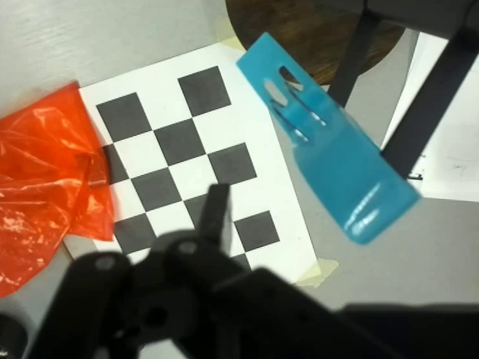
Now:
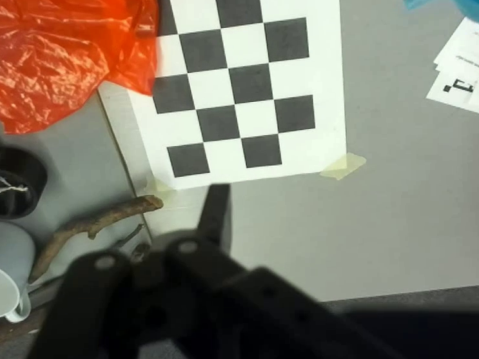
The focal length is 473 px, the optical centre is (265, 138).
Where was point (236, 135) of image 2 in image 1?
hidden
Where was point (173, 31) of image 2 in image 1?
[125, 177]
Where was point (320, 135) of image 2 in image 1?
[286, 247]
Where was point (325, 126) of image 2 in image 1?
[289, 237]
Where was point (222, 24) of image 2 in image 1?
[169, 162]
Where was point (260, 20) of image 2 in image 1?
[203, 153]
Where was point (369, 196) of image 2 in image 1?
[352, 297]
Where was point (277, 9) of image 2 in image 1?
[216, 140]
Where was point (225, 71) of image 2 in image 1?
[180, 203]
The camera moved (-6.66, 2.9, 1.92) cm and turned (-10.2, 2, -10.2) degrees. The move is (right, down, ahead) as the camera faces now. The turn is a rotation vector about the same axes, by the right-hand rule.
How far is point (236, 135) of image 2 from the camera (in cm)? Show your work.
Match in image 1: hidden, so can't triangulate
Estimated depth ≈ 49.9 cm
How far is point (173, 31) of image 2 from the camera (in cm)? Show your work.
Match in image 1: (125, 177)
Lens distortion: small
Without the rotation = (125, 177) rotated by (10.2, -2, 10.2) degrees = (109, 66)
Parallax in x = 109 - 173 = -64 px
Pixels from centre = 109 - 265 = -156 px
Depth = (focal length · move right - pixels from centre · move ahead) / parallax = (473 · (-6.66) - (-156) · 1.92) / (-64) = (-3150.18 - (-299.52)) / (-64) = -2850.66 / (-64) = 44.5 cm
